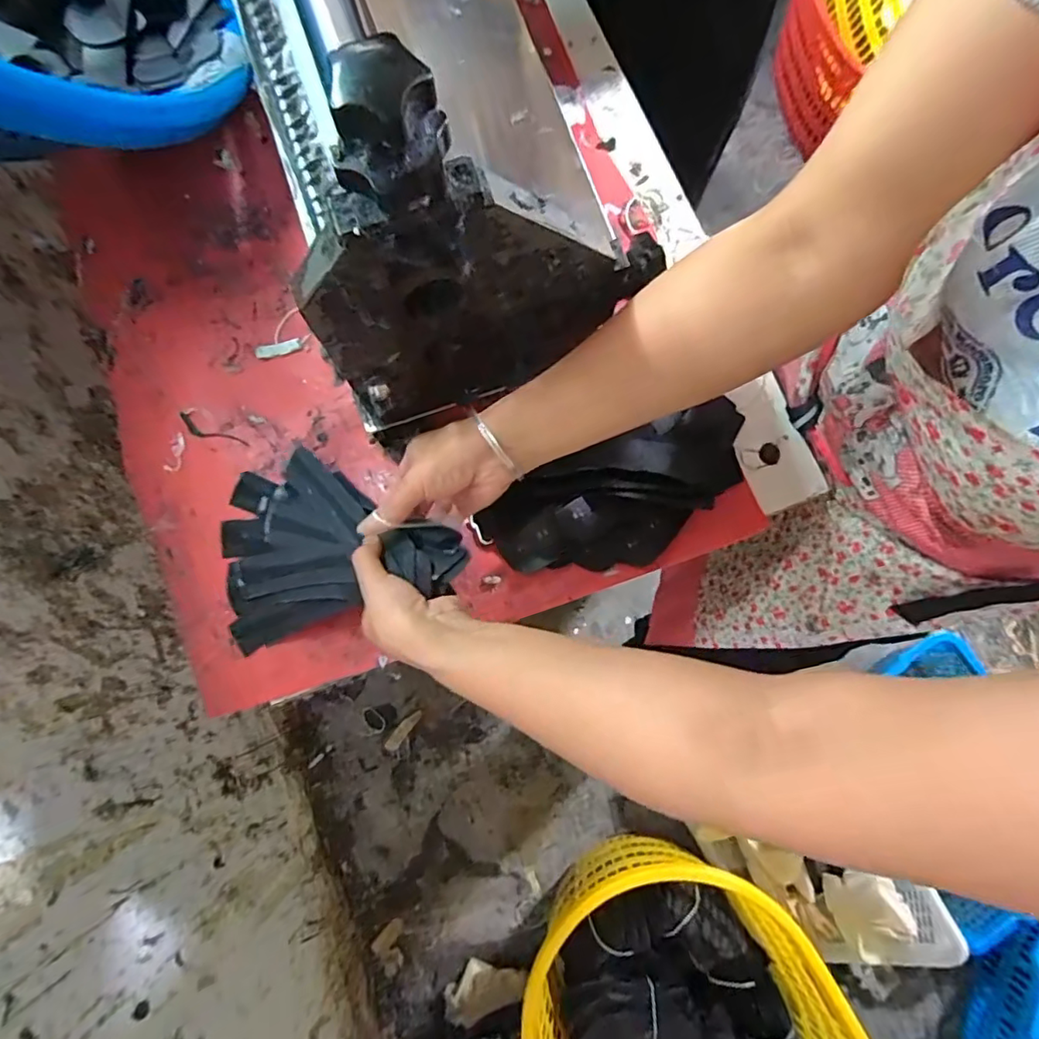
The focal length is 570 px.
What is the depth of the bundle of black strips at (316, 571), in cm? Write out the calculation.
Endpoints: (229, 627), (469, 552)
Actual span ≈ 20.1 cm
Span in the image = √((469 - 229)² + (627 - 552)²) = 251 px
Distance from the camera = focal length · actual span / span in the image = 570 · 20.1 / 251 = 45.6 cm
